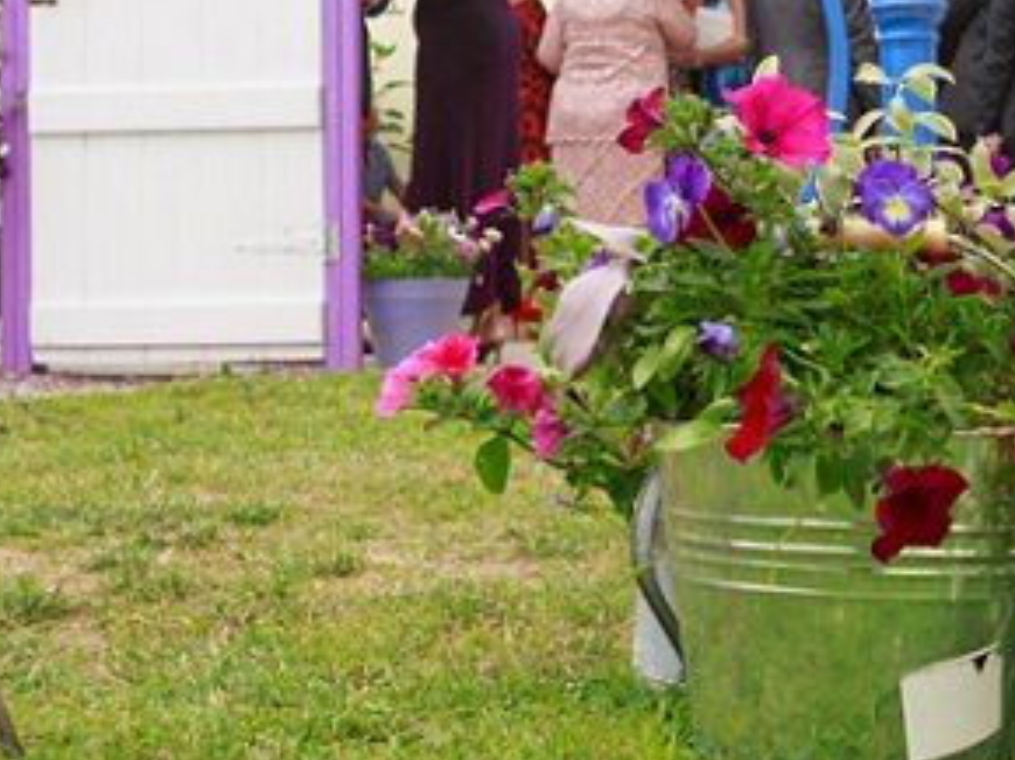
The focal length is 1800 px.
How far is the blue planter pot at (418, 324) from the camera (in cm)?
587.9
